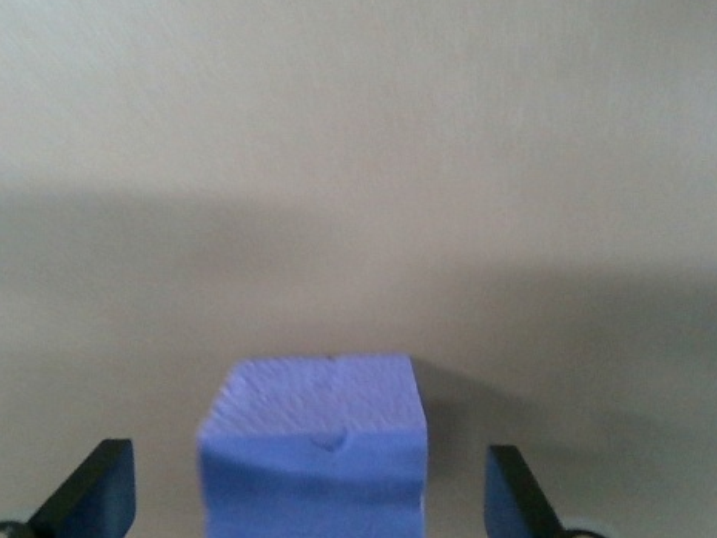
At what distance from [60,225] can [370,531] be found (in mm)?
134

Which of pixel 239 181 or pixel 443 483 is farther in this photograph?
pixel 443 483

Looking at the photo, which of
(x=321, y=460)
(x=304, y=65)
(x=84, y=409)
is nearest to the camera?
(x=321, y=460)

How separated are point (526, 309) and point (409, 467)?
0.251 feet

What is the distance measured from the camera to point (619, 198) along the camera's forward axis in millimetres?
188

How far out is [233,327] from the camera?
0.198 m

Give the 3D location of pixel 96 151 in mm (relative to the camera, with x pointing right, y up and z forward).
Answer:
(-83, 37, 187)

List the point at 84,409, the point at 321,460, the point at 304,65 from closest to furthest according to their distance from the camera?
the point at 321,460, the point at 304,65, the point at 84,409

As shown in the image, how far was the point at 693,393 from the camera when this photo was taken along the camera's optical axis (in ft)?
0.661

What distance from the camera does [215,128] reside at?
0.606ft

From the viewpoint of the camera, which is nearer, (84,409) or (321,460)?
(321,460)

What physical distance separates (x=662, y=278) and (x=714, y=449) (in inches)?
2.52

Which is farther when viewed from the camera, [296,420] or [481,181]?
[481,181]

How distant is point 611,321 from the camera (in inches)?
7.73

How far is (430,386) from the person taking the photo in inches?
7.93

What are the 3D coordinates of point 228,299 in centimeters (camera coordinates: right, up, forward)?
(-4.3, -1.0, 19.6)

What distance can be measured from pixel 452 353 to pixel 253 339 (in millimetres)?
66

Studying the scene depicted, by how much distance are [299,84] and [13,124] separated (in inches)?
3.63

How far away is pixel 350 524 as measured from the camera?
0.145 metres

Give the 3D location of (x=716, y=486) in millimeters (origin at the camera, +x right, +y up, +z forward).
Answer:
(123, -75, 208)

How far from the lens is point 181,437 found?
0.207 m

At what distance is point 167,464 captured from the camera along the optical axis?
0.685ft

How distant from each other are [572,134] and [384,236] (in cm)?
6.6
